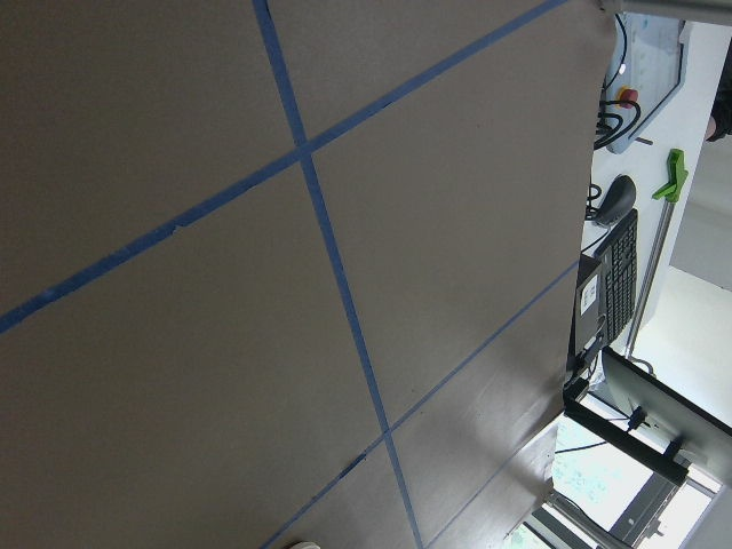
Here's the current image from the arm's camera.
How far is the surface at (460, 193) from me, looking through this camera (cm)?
52.5cm.
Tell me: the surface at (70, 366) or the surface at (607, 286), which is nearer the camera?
The surface at (70, 366).
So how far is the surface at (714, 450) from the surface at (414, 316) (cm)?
74.1cm.
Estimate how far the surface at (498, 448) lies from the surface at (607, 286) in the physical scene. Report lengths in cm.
50.0cm.
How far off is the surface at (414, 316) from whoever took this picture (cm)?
57.0cm.
